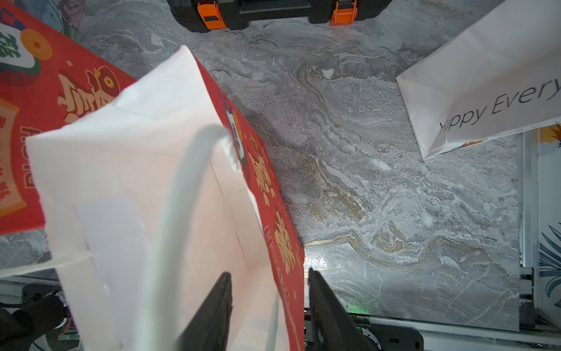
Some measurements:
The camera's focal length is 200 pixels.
the bag @ (480, 93) ahead of fingertips along the tool axis: 19.3 centimeters.
the bag @ (480, 93) L/R of the jaws: Right.
fingers-to-bag @ (480, 93) vertical offset, gripper frame: 6.1 centimeters up.
